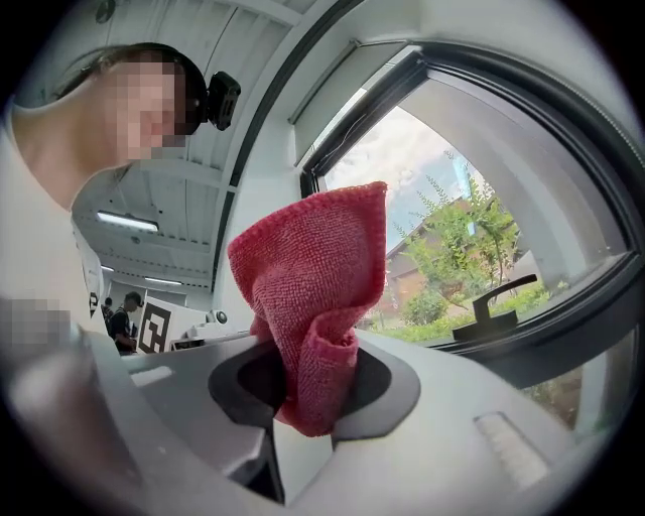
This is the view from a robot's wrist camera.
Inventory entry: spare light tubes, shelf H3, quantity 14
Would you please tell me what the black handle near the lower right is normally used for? It is normally used to open, close or latch a window.
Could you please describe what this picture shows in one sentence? A gripper holds a pinkish-red cloth beside a black-framed window, with a person wearing a head-mounted device on the left and greenery outside.
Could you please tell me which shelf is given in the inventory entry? The spare light tubes are listed on shelf H3.
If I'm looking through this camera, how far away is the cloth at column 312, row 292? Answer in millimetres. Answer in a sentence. From the viewpoint of this photo, the cloth at column 312, row 292 is 68 mm away.
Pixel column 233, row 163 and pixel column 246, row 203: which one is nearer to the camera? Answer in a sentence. Measured from the camera, the closer of pixel column 233, row 163 and pixel column 246, row 203 is pixel column 246, row 203.
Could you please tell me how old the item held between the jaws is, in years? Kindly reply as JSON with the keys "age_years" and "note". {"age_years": null, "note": "The item's age can't be told from a photo."}
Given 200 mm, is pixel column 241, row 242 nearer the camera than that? yes
